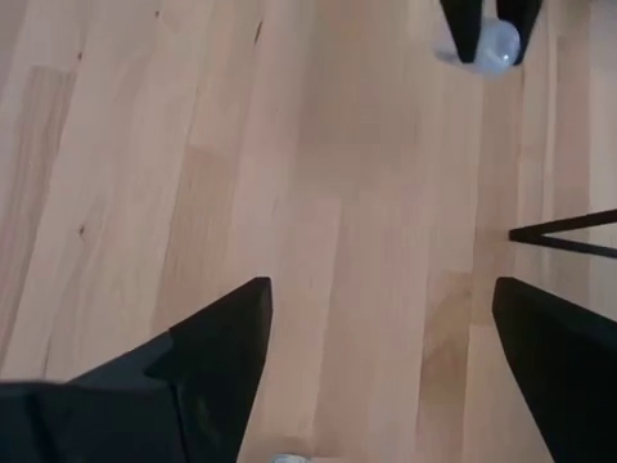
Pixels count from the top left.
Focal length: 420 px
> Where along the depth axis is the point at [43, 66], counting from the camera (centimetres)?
35.4 cm.
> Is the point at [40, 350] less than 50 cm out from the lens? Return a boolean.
True
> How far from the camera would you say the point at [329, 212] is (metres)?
0.381 m.
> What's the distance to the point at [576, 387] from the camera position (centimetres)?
7.1 cm.
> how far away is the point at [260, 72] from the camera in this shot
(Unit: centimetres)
38.8 cm.
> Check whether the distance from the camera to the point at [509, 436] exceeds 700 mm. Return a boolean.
False
